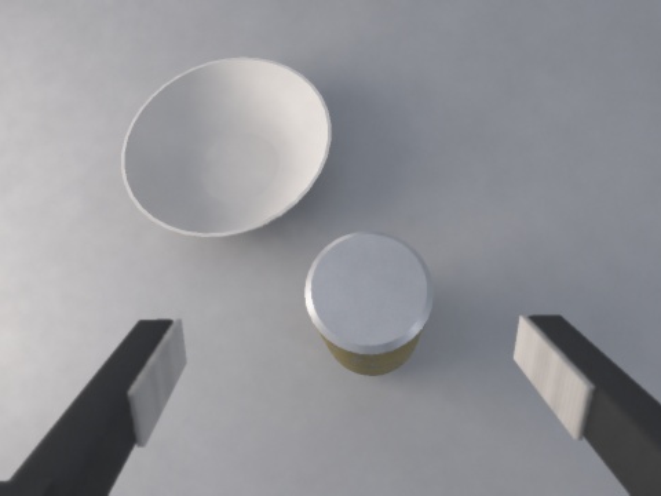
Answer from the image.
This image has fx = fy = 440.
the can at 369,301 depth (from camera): 25 cm
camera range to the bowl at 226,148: 43 cm
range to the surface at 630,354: 32 cm
